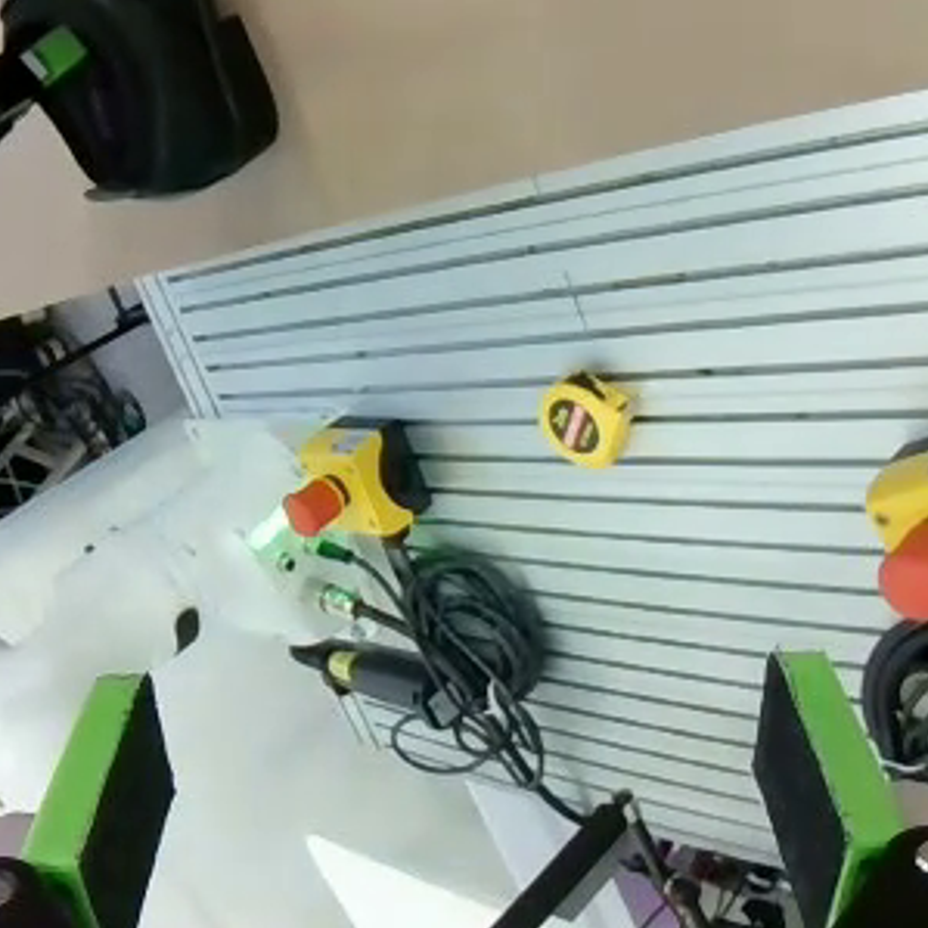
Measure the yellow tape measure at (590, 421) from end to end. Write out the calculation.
Real size ≈ 6.0 cm
Opposite edges: (544, 398), (625, 439)
Apparent size = √((625 − 544)² + (439 − 398)²) = 91 px
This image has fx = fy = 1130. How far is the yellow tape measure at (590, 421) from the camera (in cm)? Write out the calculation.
Depth = focal length × real size ÷ apparent size = 1130 × 6.0 ÷ 91 = 74.5 cm
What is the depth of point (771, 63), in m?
0.381
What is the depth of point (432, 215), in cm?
74.0
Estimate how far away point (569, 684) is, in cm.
88.8
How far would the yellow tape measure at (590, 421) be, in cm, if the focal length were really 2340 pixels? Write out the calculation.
Depth = focal length × real size ÷ apparent size = 2340 × 6.0 ÷ 91 = 154.3 cm
